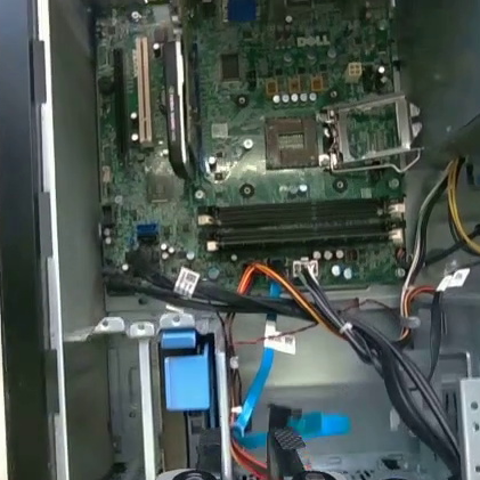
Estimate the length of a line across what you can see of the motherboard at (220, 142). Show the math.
Real size: about 24.4 cm
Edges: (99, 142), (409, 142)
Apparent size = 409 - 99 = 310 px
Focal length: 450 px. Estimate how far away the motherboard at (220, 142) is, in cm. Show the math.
Depth = focal length * real size / apparent size = 450 * 24.4 / 310 = 35.4 cm
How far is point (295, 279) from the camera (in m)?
0.340
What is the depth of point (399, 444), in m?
0.370
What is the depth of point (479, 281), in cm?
35.3
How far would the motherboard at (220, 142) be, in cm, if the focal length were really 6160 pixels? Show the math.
Depth = focal length * real size / apparent size = 6160 * 24.4 / 310 = 484.9 cm
